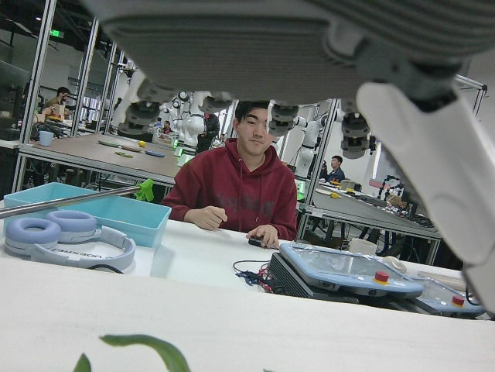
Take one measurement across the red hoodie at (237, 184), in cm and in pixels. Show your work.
Real size ~ 51.3 cm
Edge pixels: (177, 174), (296, 195)
Size in the image = sqrt((296 - 177)**2 + (195 - 174)**2) = 121 px
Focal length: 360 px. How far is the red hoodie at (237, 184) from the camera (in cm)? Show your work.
Depth = focal length * real size / size in the image = 360 * 51.3 / 121 = 152.6 cm
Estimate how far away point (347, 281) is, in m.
0.748
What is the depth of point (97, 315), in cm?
43.5
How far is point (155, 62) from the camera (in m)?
0.095
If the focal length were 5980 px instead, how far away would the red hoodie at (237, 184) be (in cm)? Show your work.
Depth = focal length * real size / size in the image = 5980 * 51.3 / 121 = 2535.3 cm
